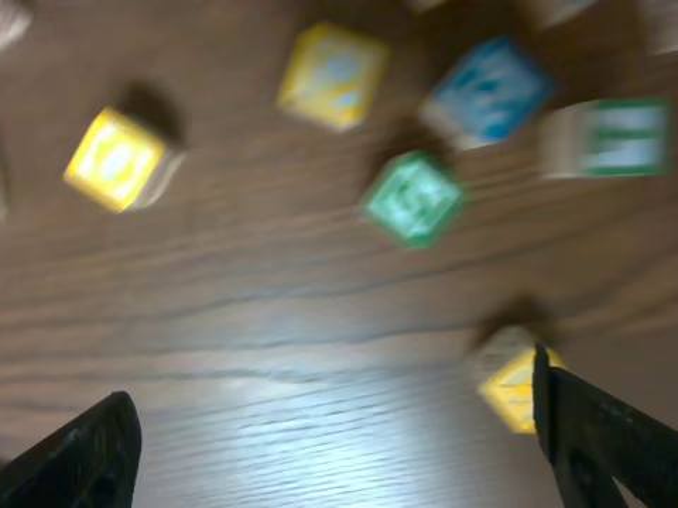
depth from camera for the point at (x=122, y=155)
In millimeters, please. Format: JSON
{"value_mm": 183}

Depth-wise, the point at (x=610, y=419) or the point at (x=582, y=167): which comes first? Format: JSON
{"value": "point at (x=610, y=419)"}

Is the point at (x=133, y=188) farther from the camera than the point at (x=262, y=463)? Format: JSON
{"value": false}

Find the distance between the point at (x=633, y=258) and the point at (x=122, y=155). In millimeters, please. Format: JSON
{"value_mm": 240}

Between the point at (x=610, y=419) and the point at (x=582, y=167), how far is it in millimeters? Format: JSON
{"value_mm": 143}

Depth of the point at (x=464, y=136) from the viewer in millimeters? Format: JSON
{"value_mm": 198}

